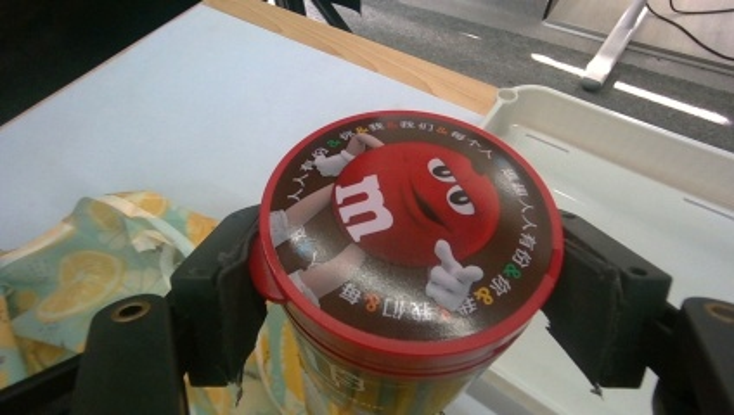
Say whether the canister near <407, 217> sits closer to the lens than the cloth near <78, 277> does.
Yes.
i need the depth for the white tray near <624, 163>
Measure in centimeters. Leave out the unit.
27.9
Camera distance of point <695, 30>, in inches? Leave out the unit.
52.0
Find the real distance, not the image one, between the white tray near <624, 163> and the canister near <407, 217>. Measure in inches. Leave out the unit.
10.9
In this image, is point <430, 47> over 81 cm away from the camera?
Yes.
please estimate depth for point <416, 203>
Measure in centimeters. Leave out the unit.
7.8
